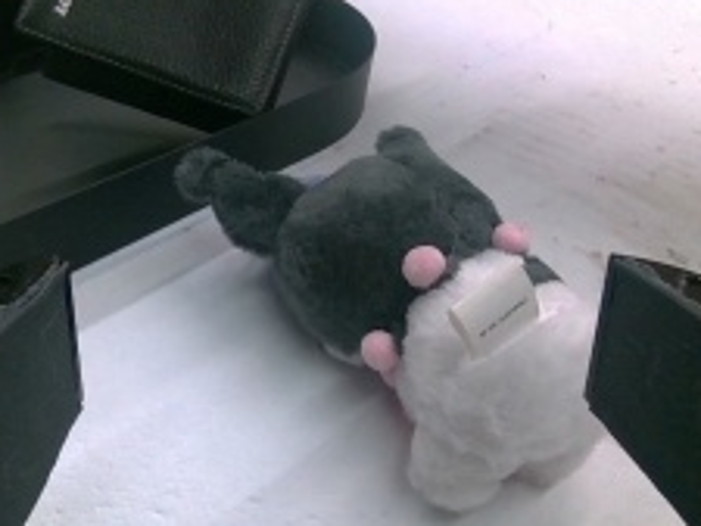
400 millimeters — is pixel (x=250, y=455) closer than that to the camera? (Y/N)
Y
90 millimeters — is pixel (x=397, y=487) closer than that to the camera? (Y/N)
N
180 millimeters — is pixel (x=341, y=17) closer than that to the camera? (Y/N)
N
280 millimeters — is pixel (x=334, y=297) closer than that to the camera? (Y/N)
Y
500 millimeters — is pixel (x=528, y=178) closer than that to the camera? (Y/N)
Y
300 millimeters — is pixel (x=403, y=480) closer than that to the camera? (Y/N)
Y
